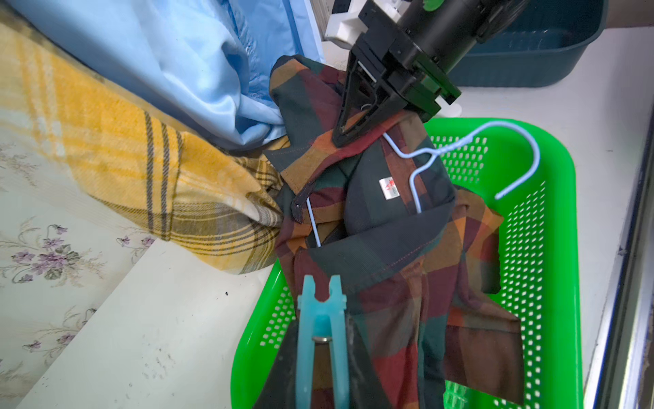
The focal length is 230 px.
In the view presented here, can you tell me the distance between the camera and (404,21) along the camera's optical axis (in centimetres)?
17.1

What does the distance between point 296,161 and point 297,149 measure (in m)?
0.013

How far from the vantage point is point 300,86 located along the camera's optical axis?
0.253 metres

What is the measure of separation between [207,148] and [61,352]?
0.669 meters

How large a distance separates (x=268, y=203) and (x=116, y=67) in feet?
0.497

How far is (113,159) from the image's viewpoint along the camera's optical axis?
0.404 ft

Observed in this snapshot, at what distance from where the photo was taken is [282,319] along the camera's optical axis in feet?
0.895

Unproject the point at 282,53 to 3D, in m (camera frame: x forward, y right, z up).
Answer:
(0.432, -0.078, 0.261)

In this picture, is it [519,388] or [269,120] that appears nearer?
[519,388]

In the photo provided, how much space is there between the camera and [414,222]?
18.2 centimetres

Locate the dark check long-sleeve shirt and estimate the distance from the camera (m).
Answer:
[389, 247], 0.182 m

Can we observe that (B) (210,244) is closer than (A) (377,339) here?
No

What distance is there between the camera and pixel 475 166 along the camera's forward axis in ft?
0.997

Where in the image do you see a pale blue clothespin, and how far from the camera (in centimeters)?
[305,349], 7.5 centimeters

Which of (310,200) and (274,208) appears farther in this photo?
(274,208)

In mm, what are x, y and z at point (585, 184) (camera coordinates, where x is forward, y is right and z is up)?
(288, 330, 21)

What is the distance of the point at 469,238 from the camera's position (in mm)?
235

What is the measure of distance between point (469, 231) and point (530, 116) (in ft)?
0.862

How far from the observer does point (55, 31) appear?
0.450ft
